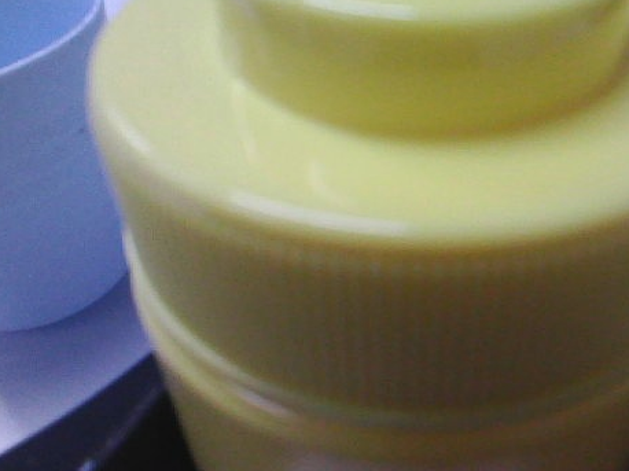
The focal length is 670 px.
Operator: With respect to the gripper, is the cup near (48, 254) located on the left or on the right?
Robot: Left.
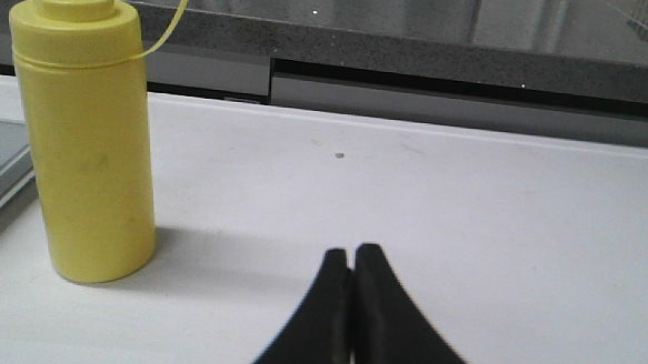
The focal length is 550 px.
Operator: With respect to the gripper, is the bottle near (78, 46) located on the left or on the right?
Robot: Left.
